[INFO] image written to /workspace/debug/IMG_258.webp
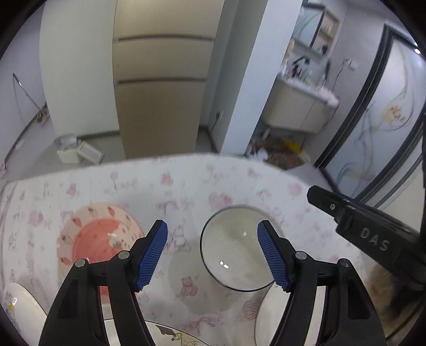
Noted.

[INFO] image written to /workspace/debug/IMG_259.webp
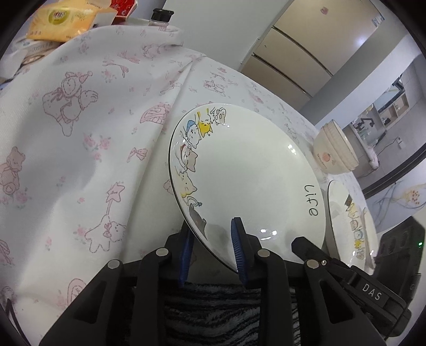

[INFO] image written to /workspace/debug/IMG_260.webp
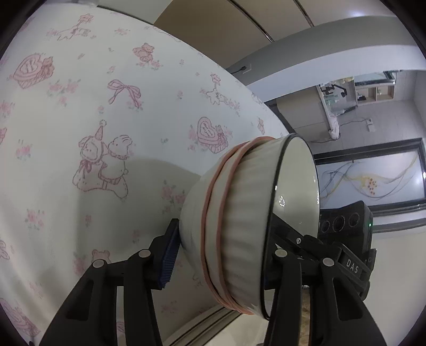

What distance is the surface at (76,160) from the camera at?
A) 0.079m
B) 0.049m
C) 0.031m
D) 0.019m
A
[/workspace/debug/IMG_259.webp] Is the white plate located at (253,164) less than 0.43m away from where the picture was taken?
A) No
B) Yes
B
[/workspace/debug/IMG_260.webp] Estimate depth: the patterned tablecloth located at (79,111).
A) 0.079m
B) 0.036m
A
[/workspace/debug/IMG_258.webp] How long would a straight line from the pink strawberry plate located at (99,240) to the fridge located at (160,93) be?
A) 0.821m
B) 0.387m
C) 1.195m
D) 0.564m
A
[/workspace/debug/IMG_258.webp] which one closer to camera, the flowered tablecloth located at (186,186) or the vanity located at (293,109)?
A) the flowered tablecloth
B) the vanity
A
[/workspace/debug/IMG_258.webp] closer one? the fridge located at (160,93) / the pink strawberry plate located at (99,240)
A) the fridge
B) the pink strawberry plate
B
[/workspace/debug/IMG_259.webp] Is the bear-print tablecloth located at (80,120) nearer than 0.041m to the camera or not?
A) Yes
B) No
B
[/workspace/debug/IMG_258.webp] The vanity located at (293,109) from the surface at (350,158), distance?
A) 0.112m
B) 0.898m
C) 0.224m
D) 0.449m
B
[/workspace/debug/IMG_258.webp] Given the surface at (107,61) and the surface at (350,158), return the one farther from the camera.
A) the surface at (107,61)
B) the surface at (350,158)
B
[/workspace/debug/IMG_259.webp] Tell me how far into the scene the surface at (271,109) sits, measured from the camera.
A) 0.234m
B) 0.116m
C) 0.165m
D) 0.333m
D
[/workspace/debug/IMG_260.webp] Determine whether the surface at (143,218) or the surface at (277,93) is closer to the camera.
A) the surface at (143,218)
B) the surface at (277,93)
A
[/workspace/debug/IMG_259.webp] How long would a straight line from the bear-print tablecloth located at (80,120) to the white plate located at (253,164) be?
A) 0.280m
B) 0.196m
B
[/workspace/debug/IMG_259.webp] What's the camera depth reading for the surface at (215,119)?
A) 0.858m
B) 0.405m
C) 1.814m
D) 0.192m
D
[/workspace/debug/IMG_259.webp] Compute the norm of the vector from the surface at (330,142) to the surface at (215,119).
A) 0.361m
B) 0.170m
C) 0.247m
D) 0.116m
C
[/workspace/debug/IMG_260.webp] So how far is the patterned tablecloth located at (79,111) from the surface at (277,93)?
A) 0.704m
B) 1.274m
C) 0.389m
B
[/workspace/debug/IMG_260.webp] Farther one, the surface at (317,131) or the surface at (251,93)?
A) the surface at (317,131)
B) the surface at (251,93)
A
